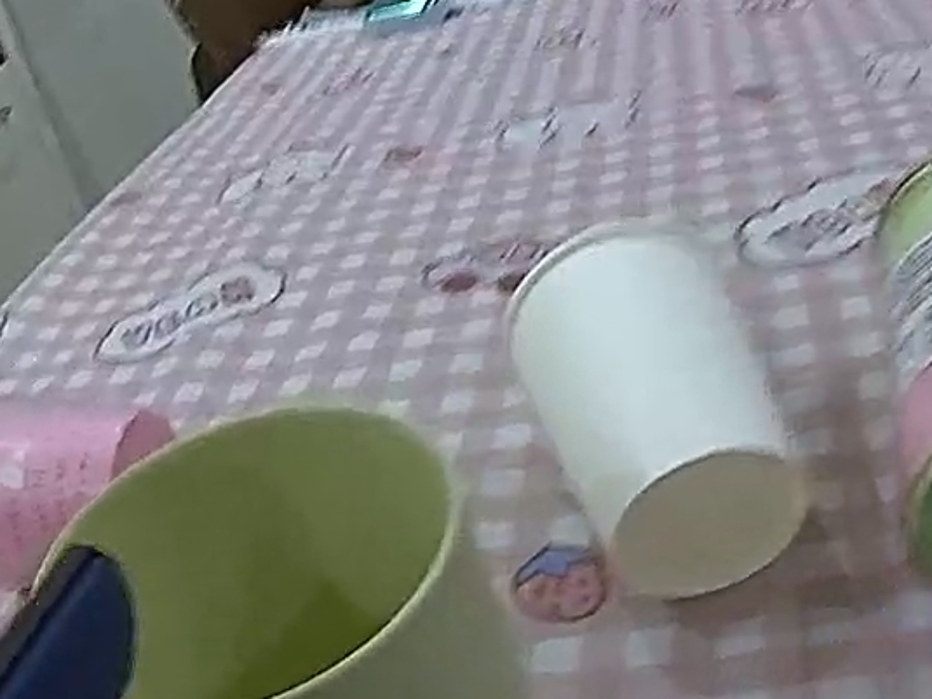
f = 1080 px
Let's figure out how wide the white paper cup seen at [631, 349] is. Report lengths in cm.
6cm

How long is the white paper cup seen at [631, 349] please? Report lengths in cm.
10cm

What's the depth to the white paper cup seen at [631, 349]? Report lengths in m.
0.27m

